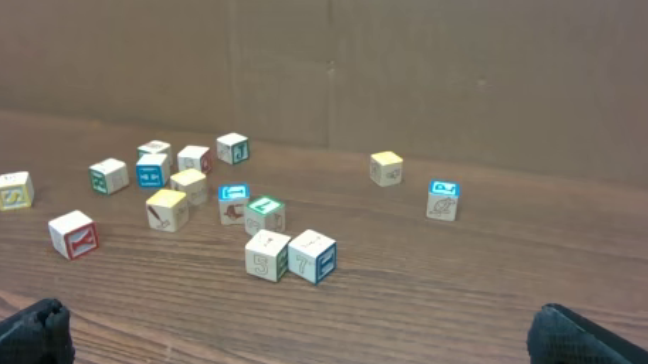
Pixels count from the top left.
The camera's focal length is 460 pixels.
<question>If a robot mixed up left and right and fetched what it thought was the right one of the white printed cube seen at 265,248 and the butterfly cube seen at 74,228 in this image, which would it bring, the white printed cube seen at 265,248 or the butterfly cube seen at 74,228?</question>
<answer>the butterfly cube</answer>
<question>Which border of the image, left or right, is nearer to the butterfly cube seen at 74,228?</question>
<answer>left</answer>
